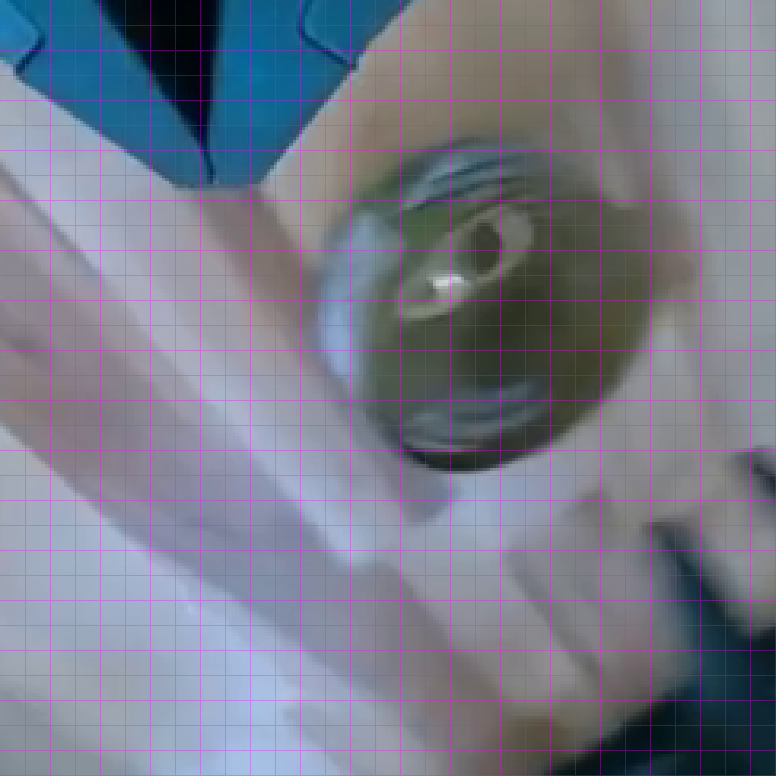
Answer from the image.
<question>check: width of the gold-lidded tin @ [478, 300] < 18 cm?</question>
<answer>yes</answer>
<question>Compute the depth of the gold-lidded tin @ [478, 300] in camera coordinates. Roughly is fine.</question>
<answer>~27 cm</answer>
